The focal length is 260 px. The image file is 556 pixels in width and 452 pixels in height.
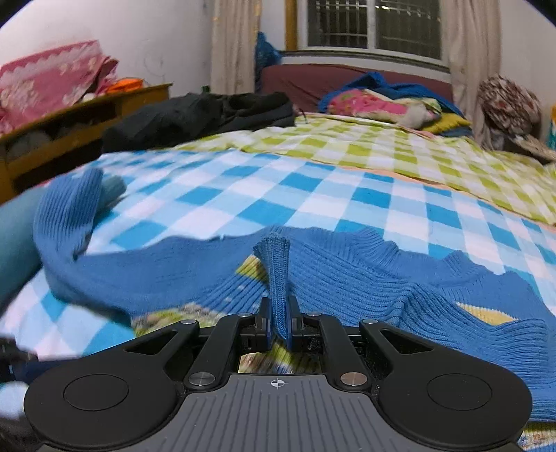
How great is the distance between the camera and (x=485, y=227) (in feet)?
0.964

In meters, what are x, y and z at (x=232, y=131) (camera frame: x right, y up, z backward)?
(-0.142, 0.333, -0.739)

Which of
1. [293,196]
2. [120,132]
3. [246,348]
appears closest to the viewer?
[246,348]

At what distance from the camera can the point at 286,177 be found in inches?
16.10

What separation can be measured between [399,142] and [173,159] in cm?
63.1

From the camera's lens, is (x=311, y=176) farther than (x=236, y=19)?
No

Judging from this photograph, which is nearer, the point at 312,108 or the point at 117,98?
the point at 117,98

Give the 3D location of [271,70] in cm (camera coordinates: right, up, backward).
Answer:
(-6.7, 147.3, -189.9)

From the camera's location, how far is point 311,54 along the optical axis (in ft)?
5.935

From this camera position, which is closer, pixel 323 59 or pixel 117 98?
pixel 117 98

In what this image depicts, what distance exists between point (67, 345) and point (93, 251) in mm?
130

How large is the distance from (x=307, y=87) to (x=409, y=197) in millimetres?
1853

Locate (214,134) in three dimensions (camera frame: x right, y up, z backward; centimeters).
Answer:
(-20.1, 32.8, -74.3)

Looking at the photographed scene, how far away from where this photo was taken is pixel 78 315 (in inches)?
6.49

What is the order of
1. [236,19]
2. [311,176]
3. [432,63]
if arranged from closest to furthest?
[311,176] < [432,63] < [236,19]

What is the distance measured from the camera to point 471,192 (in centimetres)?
39.6

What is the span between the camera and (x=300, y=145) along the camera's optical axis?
574 mm

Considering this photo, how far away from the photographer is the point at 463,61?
1.159m

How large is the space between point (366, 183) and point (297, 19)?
2356 mm

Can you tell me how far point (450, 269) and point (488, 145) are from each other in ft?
6.065

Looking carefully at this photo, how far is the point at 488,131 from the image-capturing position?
50.17 inches

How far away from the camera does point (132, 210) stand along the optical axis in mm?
324

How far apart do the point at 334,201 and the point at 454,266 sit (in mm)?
184
